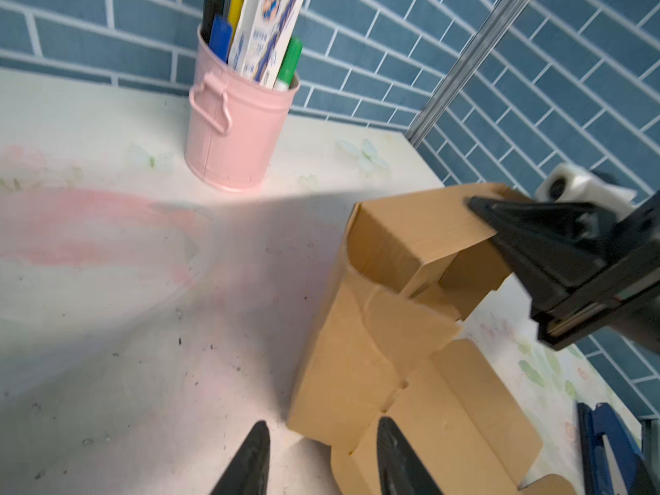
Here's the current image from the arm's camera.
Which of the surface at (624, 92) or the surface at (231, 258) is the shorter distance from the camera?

surface at (231, 258)

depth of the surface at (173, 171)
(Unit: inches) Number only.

12.0

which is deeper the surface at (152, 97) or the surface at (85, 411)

surface at (152, 97)

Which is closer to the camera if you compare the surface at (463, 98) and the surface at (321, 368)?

surface at (321, 368)

